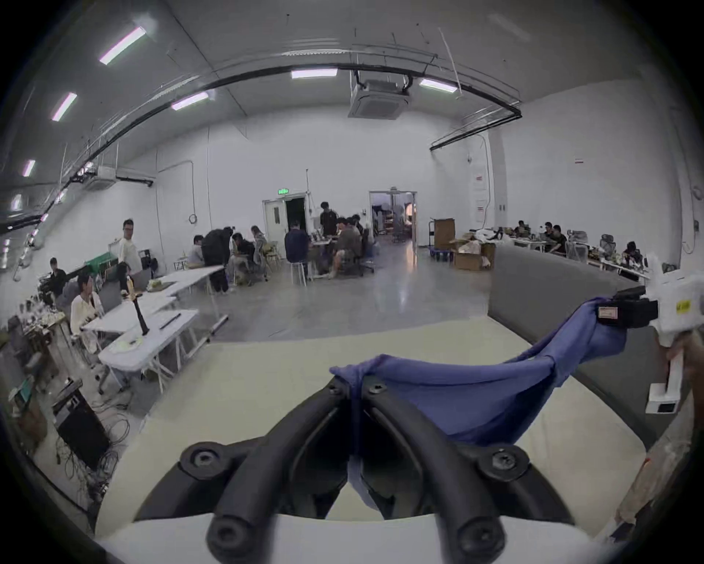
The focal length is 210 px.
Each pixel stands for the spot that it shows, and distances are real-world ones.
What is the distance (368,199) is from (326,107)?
3.635 meters

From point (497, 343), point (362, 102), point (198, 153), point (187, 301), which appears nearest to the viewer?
point (497, 343)

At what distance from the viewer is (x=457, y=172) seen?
6549mm

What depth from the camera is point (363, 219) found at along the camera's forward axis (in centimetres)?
667.3

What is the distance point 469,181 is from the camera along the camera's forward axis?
6.661 m

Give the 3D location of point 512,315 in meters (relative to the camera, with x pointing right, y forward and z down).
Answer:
(0.983, 1.035, 0.205)

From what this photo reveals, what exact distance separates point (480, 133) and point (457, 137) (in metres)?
1.927

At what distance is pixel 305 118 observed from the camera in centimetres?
540.6

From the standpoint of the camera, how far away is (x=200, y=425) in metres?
0.544

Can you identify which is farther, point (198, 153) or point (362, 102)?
point (198, 153)

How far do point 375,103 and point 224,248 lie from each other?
12.271 feet

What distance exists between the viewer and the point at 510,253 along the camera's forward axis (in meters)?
1.019

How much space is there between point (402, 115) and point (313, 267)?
6.393 meters

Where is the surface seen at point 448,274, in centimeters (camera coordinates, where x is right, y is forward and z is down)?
(201.9, 410.8, -17.2)

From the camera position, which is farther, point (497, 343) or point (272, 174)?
point (272, 174)

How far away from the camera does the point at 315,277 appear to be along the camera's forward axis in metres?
4.222

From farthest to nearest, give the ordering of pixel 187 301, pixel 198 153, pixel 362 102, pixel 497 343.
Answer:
pixel 198 153
pixel 187 301
pixel 362 102
pixel 497 343

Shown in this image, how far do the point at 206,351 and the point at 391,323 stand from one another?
1.900 meters

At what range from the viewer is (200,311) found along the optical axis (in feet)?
9.332

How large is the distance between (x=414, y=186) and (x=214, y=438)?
7.701m

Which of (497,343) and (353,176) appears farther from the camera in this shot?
(353,176)

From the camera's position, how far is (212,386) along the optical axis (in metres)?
0.766

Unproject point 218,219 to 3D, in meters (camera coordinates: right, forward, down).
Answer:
(-4.476, 5.857, -2.125)
